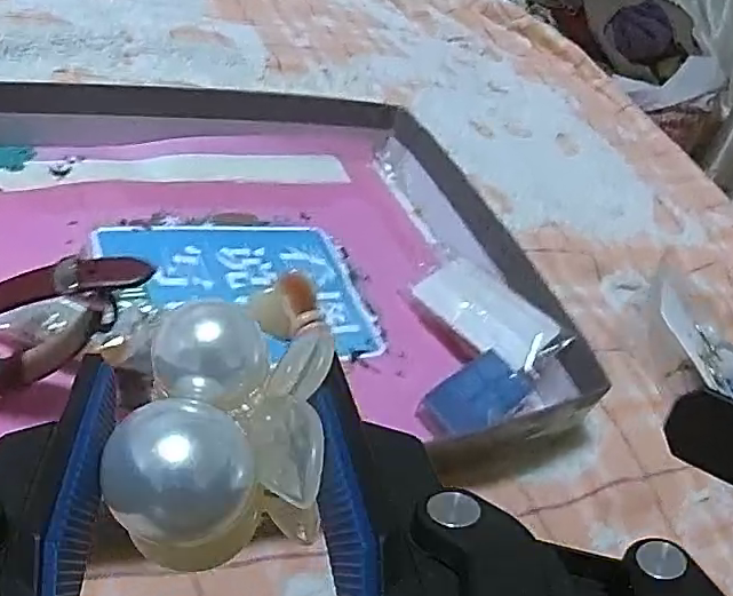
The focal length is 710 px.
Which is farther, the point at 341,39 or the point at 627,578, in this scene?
the point at 341,39

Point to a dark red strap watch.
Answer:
(6, 332)

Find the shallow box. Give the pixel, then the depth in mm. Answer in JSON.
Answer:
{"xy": [480, 212], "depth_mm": 390}

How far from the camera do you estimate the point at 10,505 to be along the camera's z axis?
78mm

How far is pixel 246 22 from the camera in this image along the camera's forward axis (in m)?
0.538

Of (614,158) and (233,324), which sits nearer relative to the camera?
(233,324)

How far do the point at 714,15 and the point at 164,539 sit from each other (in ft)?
6.623

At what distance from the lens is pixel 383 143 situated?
17.48 inches

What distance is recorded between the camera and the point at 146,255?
1.008 feet

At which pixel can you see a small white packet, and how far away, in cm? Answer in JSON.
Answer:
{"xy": [469, 309], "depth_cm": 34.3}

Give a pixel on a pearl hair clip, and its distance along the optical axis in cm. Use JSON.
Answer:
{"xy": [194, 440], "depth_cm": 9.8}

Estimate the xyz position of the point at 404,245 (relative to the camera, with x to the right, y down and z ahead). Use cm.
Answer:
(2.1, -2.9, 39.6)

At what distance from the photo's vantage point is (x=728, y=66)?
1.635 m

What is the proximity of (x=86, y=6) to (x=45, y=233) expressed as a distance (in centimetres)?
26.6

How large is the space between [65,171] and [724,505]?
15.66 inches

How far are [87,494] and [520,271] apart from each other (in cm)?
30.3

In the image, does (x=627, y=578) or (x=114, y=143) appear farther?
(x=114, y=143)

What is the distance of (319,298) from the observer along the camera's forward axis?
33.7cm

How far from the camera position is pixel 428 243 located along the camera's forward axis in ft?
1.340

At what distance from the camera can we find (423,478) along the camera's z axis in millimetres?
94

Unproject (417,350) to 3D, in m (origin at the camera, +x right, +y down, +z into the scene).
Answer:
(0.025, 0.025, 0.338)

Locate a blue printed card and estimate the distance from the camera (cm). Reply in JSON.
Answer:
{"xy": [263, 280], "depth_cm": 32.6}
